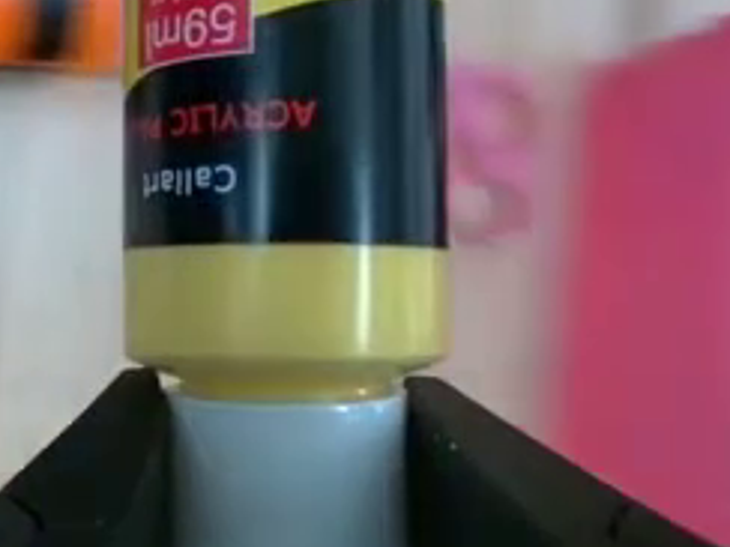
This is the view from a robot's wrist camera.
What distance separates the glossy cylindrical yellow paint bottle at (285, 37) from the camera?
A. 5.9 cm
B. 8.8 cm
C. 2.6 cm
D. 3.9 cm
B
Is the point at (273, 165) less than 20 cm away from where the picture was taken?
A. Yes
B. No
A
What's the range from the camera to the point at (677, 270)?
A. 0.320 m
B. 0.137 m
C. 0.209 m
A
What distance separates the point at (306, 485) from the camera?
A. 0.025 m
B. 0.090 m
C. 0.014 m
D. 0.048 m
B
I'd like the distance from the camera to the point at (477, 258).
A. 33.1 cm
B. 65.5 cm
A
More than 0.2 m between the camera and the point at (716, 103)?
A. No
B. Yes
B
